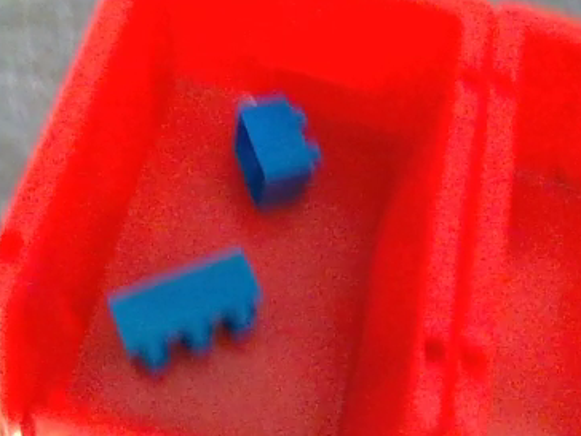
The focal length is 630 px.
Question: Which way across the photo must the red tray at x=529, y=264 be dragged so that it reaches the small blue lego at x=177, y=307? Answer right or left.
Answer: Left

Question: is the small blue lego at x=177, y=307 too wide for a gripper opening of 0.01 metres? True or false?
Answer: True

